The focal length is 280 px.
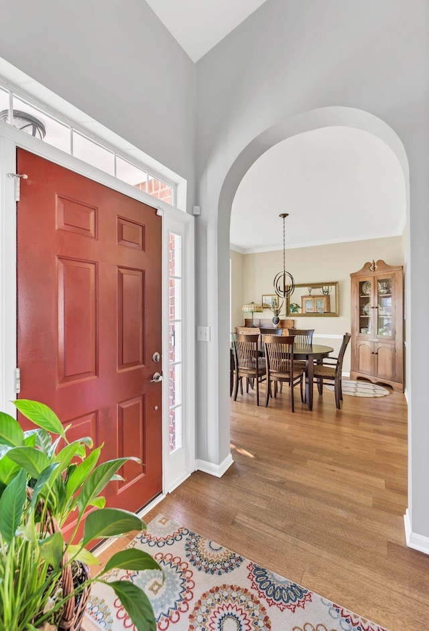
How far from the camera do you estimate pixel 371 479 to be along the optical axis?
86.8 inches

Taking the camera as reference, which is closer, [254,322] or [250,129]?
[250,129]

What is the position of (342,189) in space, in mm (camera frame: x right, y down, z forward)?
(1646, -1612, 3627)

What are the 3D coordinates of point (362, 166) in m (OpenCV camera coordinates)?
(1.61, -1.61, 3.06)

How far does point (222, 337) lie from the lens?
2.30 metres

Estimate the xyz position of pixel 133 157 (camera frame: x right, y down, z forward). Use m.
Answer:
(-0.52, -1.01, 1.81)

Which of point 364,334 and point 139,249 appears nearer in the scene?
point 139,249

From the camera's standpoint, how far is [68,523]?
1.39m

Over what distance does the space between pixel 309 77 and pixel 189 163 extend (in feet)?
3.15

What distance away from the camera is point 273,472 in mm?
2285

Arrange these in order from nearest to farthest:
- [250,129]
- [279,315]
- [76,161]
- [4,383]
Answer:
[4,383] → [76,161] → [250,129] → [279,315]

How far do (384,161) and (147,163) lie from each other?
2517 millimetres

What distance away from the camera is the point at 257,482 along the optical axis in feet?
7.06

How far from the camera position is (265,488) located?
2080 millimetres

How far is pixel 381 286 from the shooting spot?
5.05m

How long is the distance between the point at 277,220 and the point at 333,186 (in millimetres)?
1368

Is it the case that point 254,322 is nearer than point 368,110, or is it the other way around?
point 368,110

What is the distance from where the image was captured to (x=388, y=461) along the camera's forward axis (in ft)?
8.11

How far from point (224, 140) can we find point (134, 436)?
7.24ft

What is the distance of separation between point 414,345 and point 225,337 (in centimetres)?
128

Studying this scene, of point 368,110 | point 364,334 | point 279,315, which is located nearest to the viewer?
point 368,110

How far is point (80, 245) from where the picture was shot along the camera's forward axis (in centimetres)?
143

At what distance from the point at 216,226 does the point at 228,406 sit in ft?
4.84
